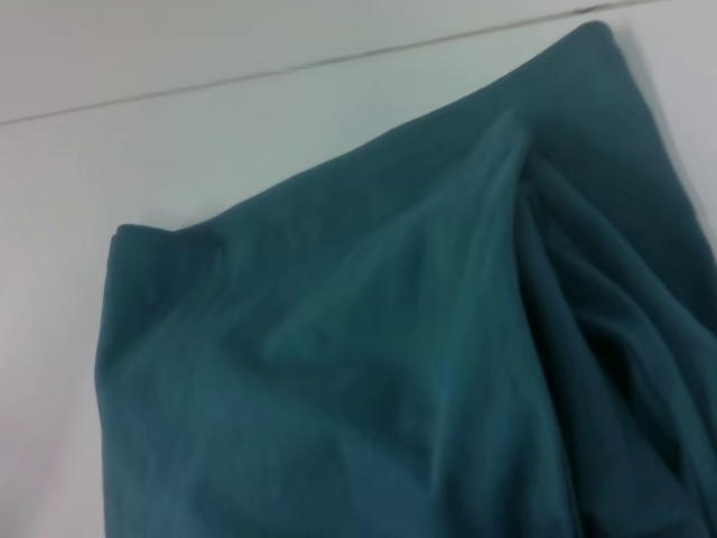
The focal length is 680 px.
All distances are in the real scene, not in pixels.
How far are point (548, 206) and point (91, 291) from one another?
280 millimetres

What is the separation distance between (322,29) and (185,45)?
0.12 metres

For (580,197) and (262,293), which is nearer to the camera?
(580,197)

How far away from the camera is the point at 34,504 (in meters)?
0.37

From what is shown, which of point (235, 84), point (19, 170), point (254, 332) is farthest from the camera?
point (19, 170)

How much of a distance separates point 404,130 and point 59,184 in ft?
0.89

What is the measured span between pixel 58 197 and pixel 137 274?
5.68 inches

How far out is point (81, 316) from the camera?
1.344 ft

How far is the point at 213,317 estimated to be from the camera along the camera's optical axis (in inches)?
13.46

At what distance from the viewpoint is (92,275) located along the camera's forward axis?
0.42 metres

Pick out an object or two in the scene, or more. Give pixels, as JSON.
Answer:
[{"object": "shirt", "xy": [393, 370]}]

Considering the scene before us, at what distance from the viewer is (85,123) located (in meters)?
0.48

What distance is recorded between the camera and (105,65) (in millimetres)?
500

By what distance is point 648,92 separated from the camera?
28.3 centimetres

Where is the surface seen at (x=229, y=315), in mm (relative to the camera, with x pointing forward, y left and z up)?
(338, 68, -22)

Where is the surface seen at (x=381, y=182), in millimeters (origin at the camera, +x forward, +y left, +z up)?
(332, -8, 44)

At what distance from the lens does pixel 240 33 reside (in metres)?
0.43

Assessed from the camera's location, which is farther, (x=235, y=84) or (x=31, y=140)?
(x=31, y=140)
